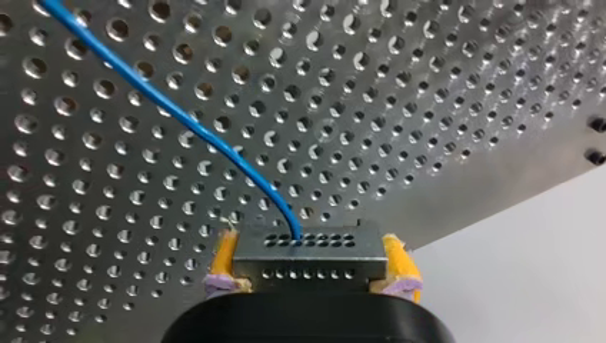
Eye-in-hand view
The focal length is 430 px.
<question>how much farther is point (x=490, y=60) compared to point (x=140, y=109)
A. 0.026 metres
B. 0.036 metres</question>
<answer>B</answer>
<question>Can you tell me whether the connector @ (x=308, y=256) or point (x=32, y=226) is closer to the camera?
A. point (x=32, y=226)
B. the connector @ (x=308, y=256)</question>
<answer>B</answer>
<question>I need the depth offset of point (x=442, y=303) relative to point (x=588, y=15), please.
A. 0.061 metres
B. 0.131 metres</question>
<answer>B</answer>
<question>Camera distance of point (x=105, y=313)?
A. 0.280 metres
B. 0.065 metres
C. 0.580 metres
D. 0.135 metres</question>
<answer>A</answer>
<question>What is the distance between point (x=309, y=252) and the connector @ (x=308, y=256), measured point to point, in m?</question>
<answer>0.002 metres</answer>
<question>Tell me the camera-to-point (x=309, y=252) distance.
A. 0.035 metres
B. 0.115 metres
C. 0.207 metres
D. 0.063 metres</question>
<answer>B</answer>
